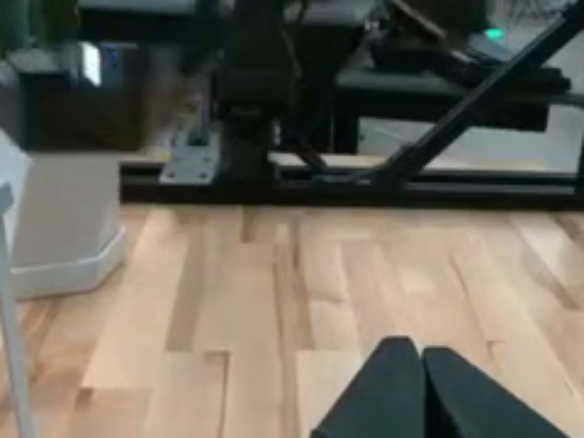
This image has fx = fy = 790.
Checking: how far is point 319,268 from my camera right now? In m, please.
Approximately 0.688 m.
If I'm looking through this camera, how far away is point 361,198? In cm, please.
Approximately 85.9 cm.
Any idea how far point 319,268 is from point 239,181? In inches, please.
Approximately 7.7 in.
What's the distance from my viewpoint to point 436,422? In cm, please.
Approximately 8.3 cm.
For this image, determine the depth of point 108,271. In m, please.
Approximately 0.666 m.
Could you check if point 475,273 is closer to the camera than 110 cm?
Yes.
